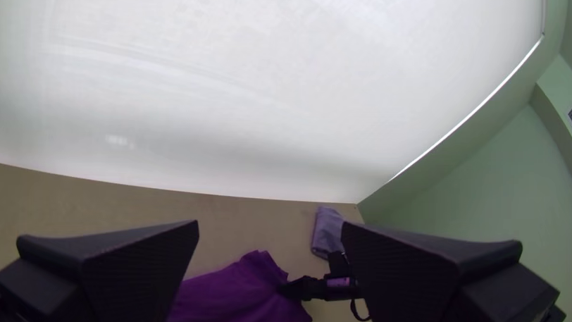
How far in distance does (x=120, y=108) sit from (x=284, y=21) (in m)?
0.288

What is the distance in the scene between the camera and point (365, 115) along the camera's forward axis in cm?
57.9

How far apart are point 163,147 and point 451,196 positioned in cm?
196.6

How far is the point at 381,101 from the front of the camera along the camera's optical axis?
21.87 inches

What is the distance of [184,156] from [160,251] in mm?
429

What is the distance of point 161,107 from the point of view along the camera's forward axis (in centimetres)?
35.3

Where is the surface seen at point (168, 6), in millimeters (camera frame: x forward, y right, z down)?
(233, -143, -195)

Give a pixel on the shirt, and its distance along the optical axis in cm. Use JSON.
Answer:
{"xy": [237, 306], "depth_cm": 38.1}

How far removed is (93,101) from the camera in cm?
28.2

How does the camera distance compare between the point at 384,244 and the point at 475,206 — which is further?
the point at 475,206

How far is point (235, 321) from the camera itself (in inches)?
14.33

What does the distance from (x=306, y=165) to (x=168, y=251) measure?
0.606 metres

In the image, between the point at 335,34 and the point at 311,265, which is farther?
the point at 311,265

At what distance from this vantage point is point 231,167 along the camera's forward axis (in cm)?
55.4

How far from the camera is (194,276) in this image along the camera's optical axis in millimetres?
391

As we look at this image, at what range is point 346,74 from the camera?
1.457ft

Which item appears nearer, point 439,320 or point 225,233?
point 439,320

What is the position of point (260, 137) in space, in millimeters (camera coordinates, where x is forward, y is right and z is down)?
(508, -54, -49)
